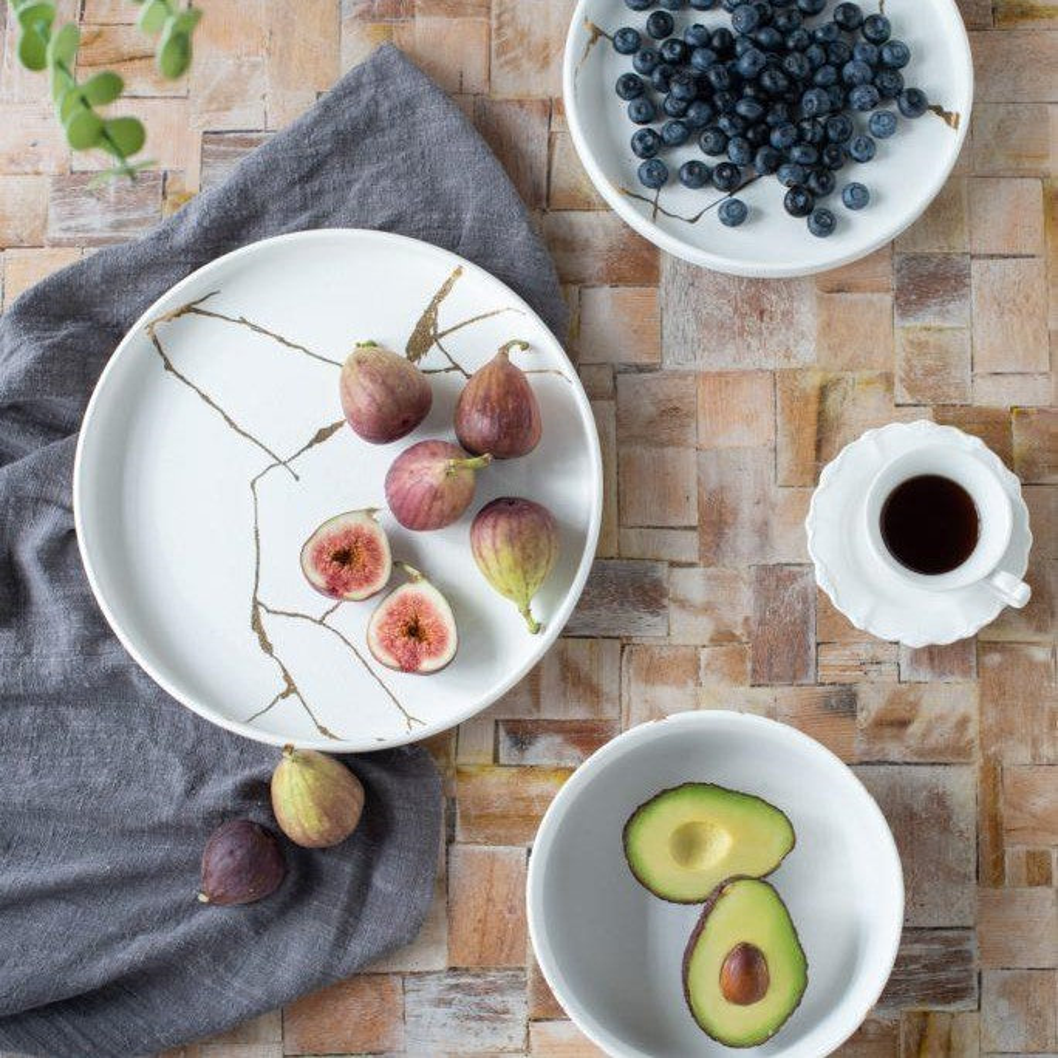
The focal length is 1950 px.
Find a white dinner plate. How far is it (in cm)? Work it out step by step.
Location: (255, 498)
Edges: (237, 730), (390, 238)
Size in pixels = sqrt((390 - 237)^2 + (730 - 238)^2) = 515 px
Physical size: about 28.1 cm
Distance = focal length * physical size / size in pixels = 1950 * 28.1 / 515 = 106.4 cm
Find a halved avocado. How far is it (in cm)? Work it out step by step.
Location: (703, 840)
Edges: (625, 851), (792, 826)
Size in pixels = sqrt((792 - 625)^2 + (851 - 826)^2) = 169 px
Physical size: about 8.8 cm
Distance = focal length * physical size / size in pixels = 1950 * 8.8 / 169 = 101.5 cm
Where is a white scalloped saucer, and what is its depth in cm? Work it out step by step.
Location: (866, 569)
Edges: (853, 441), (944, 644)
Size in pixels = sqrt((944 - 853)^2 + (644 - 441)^2) = 222 px
Physical size: about 11.8 cm
Distance = focal length * physical size / size in pixels = 1950 * 11.8 / 222 = 103.6 cm
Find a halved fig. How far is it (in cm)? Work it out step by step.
Location: (413, 628)
Edges: (412, 672), (415, 569)
Size in pixels = sqrt((415 - 412)^2 + (672 - 569)^2) = 103 px
Physical size: about 5.4 cm
Distance = focal length * physical size / size in pixels = 1950 * 5.4 / 103 = 102.2 cm
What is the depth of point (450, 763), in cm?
108.2
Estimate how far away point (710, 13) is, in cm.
106.1
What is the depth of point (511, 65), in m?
1.097
